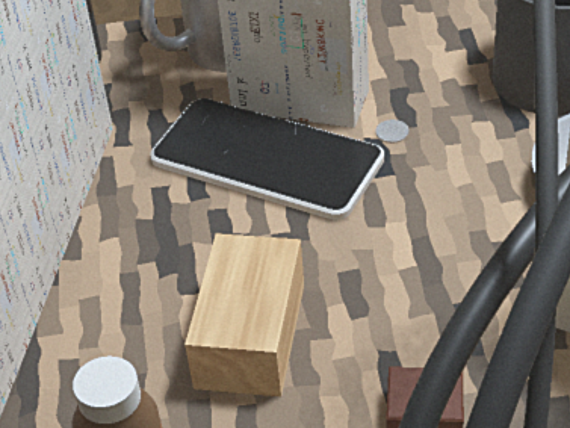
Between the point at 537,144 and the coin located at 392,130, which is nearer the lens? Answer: The point at 537,144
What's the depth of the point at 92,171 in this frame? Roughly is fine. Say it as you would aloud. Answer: Eighty-four centimetres
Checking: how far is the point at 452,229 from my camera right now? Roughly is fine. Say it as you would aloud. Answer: Seventy-nine centimetres
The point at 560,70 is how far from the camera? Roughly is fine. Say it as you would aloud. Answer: Eighty-three centimetres
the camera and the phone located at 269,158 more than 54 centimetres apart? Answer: Yes
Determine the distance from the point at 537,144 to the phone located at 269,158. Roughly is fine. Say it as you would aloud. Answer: Thirty-nine centimetres
